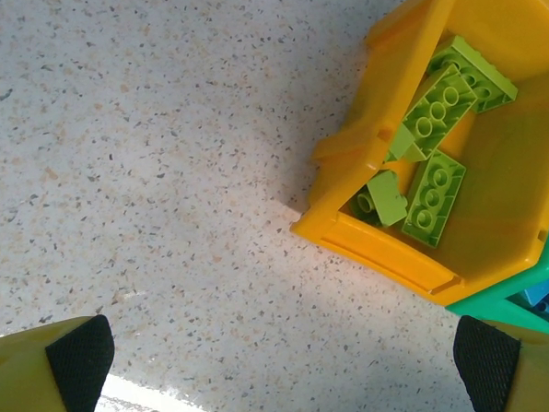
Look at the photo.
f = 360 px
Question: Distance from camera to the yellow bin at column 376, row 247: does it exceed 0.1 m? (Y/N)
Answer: Y.

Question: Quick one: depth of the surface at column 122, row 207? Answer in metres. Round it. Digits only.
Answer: 0.20

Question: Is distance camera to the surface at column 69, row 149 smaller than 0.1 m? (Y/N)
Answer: N.

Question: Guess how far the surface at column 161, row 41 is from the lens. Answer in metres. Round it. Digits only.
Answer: 0.21

